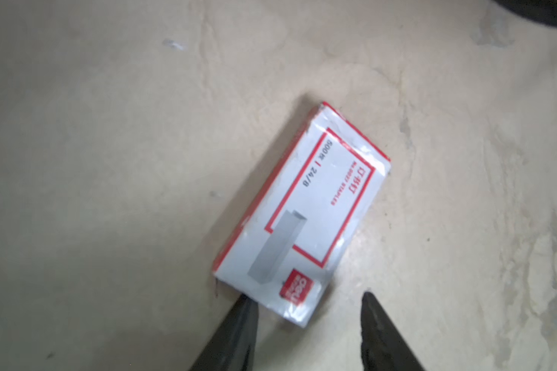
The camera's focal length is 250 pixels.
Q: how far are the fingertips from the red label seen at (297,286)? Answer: About 1.0 cm straight-line.
